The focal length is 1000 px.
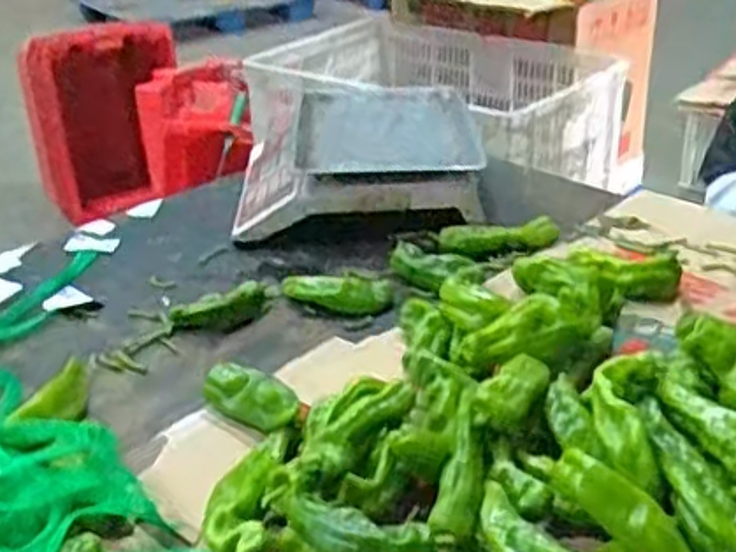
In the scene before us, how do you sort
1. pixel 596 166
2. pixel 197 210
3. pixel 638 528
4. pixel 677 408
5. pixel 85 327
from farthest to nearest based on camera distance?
pixel 596 166 → pixel 197 210 → pixel 85 327 → pixel 677 408 → pixel 638 528

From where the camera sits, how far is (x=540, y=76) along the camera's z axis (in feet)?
6.467

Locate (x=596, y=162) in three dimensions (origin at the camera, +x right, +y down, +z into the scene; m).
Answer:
(0.418, -0.207, 1.822)

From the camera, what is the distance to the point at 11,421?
34.77 inches

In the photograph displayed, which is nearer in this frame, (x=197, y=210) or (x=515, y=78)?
(x=197, y=210)

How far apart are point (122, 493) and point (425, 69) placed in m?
1.517

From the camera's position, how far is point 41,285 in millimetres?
1187

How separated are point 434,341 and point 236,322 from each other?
0.256 m

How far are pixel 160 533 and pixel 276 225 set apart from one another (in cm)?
51.2

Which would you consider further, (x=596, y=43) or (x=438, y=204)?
(x=596, y=43)

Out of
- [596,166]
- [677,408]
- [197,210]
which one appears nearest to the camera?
[677,408]

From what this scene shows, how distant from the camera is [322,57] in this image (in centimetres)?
206.6

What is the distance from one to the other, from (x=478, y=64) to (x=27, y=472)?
145.1 cm

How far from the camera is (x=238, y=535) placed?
2.396ft

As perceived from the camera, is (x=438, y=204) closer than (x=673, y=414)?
No

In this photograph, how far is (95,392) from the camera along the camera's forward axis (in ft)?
3.215

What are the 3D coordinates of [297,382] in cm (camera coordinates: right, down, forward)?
(-6.9, 10.4, 98.6)

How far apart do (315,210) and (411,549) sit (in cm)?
62.3

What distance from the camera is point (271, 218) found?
48.95 inches

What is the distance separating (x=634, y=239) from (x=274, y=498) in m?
0.641

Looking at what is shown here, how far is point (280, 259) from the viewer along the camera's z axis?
1242 mm

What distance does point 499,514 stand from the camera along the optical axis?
0.711m

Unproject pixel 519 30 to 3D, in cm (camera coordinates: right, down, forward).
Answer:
(29.4, -47.7, 194.5)
